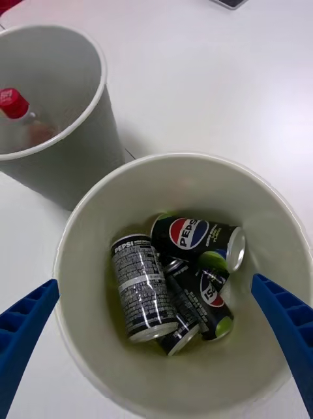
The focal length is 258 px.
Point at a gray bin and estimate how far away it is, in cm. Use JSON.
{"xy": [78, 151], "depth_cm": 30.7}
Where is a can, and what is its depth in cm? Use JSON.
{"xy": [141, 280], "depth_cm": 26.7}
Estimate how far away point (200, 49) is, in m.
0.601
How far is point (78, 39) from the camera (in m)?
0.327
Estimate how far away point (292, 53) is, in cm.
56.1
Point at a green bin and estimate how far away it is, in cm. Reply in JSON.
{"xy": [273, 216], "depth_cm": 22.9}
